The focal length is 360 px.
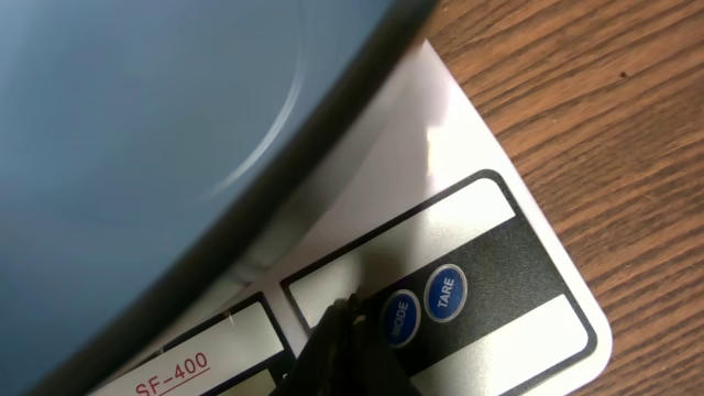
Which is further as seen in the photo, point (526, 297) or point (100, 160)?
point (100, 160)

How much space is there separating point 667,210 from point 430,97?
8.2cm

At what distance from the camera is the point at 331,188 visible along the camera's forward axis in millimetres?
103

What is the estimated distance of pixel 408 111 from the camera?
10.6 cm

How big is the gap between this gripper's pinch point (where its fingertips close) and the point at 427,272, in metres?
0.025

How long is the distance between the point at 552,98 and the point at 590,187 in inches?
1.29

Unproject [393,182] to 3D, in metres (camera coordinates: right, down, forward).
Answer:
(0.011, -0.005, 0.102)

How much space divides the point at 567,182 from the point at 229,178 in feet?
0.369

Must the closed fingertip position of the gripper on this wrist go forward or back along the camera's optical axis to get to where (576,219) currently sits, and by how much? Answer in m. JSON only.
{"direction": "forward", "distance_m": 0.018}

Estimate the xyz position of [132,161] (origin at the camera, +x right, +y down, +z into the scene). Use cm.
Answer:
(-7.8, -1.3, 12.6)

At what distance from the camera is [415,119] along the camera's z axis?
0.346 feet

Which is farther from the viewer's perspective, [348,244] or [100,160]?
[100,160]

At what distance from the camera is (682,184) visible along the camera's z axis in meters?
0.111

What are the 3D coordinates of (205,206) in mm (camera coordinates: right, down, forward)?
(-49, 2, 119)

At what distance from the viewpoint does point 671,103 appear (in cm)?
11.6

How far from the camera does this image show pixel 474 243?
97mm

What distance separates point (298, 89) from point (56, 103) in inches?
3.61

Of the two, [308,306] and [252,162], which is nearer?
[308,306]

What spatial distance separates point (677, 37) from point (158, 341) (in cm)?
19.3

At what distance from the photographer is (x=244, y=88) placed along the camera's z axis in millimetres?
129

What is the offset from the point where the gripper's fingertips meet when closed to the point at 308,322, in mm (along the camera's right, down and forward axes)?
(-11, 1, 4)

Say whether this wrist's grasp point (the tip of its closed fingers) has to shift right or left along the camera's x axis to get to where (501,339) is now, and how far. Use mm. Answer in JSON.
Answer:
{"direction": "right", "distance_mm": 40}

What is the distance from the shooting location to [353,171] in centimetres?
10.4

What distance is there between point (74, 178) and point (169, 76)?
0.161 feet

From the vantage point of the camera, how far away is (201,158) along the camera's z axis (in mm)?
125
